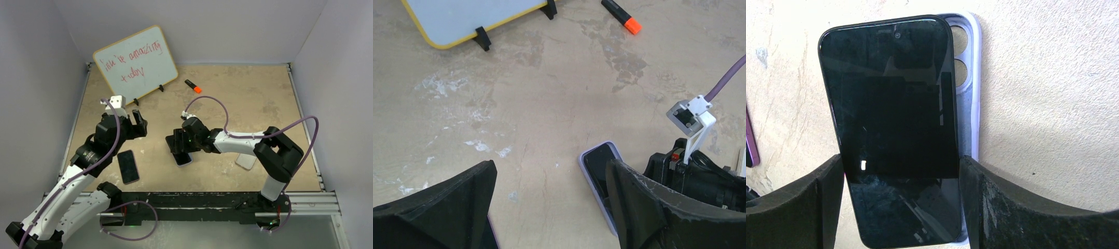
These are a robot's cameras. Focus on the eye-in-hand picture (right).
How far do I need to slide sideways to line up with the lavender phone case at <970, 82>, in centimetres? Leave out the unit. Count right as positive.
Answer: 3.8
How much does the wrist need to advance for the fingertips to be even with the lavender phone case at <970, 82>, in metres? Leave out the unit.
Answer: 0.024
